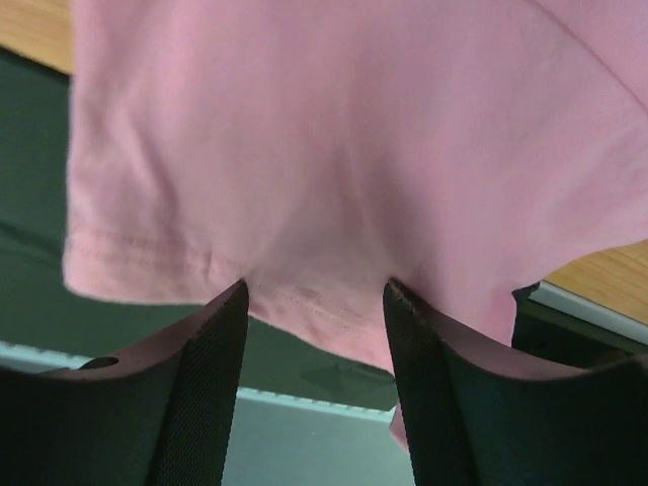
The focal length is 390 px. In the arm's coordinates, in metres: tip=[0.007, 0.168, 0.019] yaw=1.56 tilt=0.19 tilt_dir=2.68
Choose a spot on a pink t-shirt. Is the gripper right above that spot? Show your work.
Pink t-shirt: at (335, 153)
Going straight down, the gripper lands at: (316, 291)
Gap right in the picture ≈ 0.006 m
Gap up in the picture ≈ 0.055 m
Picture right, in the arm's axes = (cos(yaw), sin(yaw)) = (cos(1.56), sin(1.56)) = (0.011, 1.000)
Picture up, in the arm's axes = (-sin(yaw), cos(yaw)) = (-1.000, 0.011)
Move = gap right × picture right + gap up × picture up = 0.006 × (0.011, 1.000) + 0.055 × (-1.000, 0.011) = (-0.055, 0.007) m
Goal = tip + move = (0.007, 0.168) + (-0.055, 0.007) = (-0.048, 0.175) m
Distance to move = √((-0.055)² + 0.007²) = 0.055 m
Lined up (within 0.02 m)? 0.055 ≥ 0.02, so no
